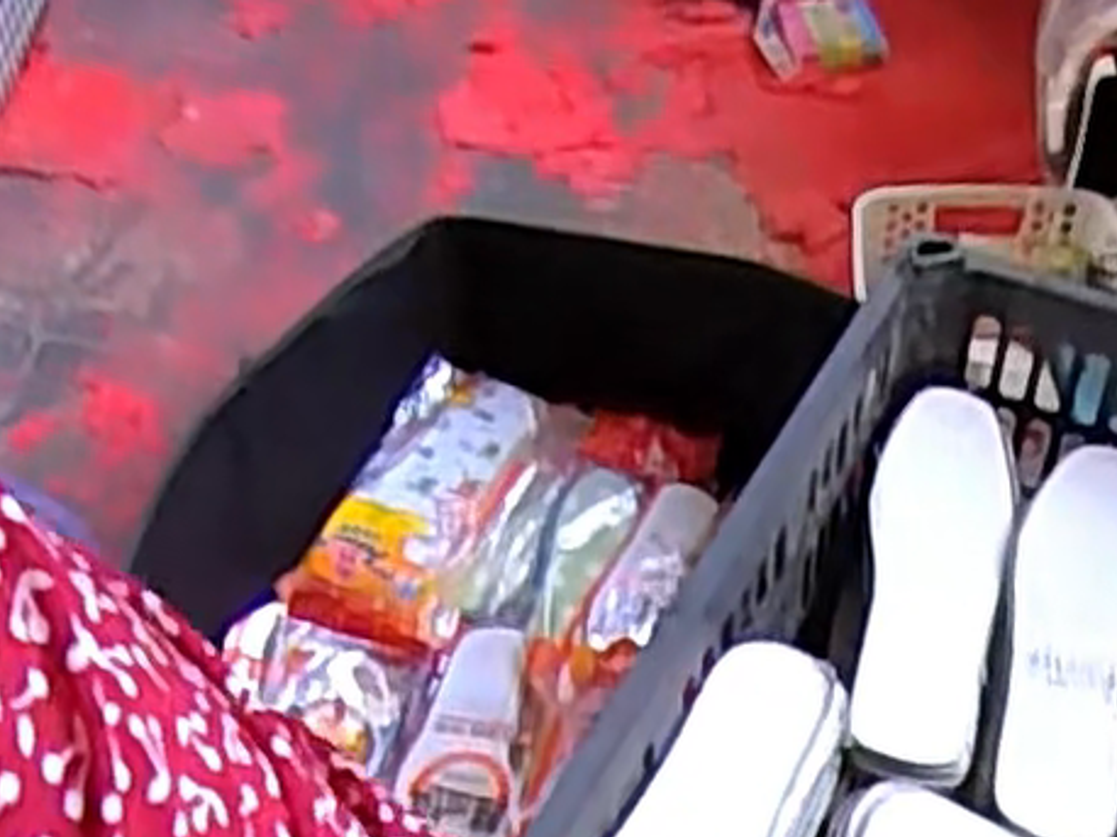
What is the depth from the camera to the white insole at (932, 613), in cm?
81.9
